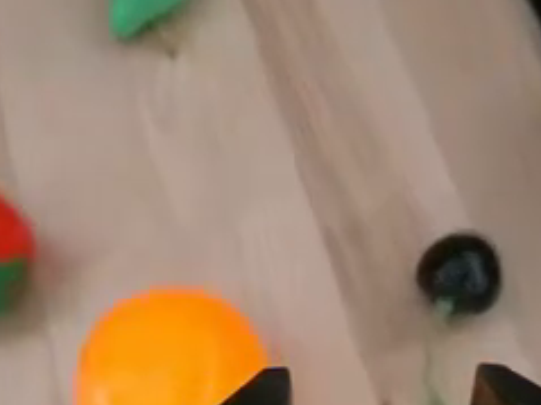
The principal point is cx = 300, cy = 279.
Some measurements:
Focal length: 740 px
> Hey, could you tell me where the dark cherry sits relative to the gripper camera? Give me x, y, z in m, with the axes defined as x right, y down, z forward.
[0.046, -0.002, 0.213]
